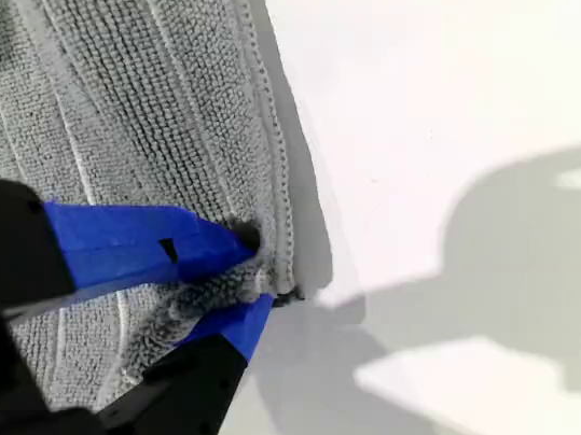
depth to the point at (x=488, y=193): 11.9 centimeters
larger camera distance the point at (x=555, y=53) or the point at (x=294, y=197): the point at (x=294, y=197)
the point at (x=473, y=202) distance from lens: 12.1 centimeters
